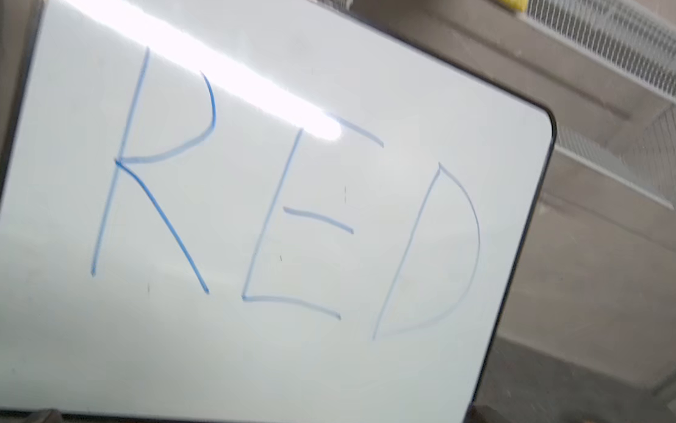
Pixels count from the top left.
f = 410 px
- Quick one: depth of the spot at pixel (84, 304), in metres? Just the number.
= 0.23
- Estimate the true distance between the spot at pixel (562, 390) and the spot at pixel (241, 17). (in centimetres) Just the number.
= 69
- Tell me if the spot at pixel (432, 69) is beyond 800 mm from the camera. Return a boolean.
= false
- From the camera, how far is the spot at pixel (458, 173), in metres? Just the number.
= 0.36
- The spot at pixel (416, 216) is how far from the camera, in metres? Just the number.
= 0.35
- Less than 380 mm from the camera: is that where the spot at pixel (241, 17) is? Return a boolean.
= true
